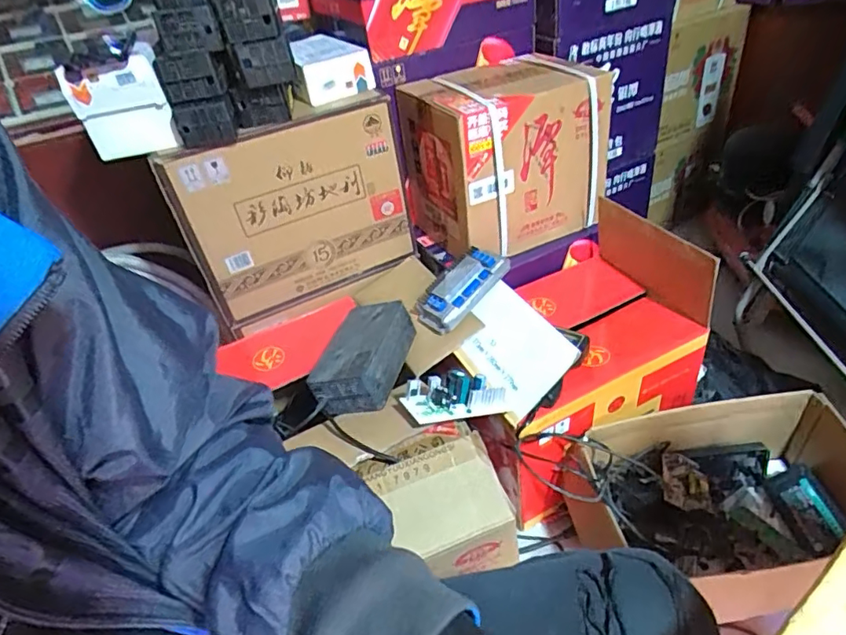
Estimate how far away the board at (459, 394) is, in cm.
76.4
